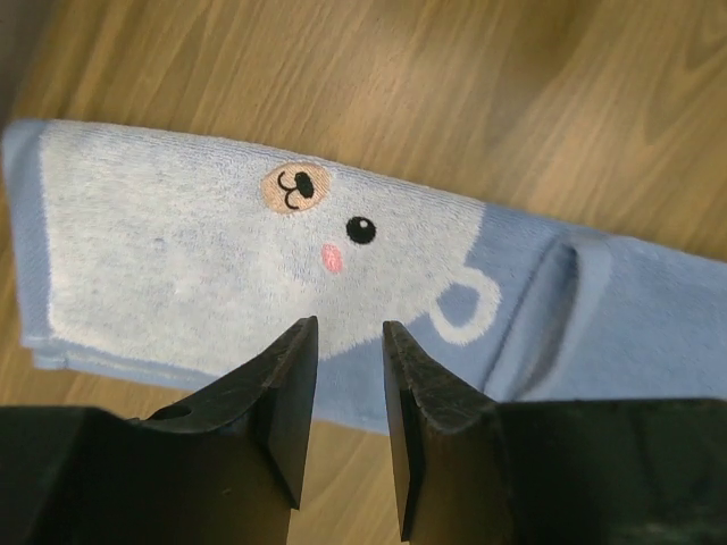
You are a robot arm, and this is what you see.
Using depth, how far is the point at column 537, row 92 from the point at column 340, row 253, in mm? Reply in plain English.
Close to 117 mm.
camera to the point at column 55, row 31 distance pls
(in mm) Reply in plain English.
Maybe 199 mm.
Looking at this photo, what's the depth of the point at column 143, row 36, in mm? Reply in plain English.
I'd say 199 mm.
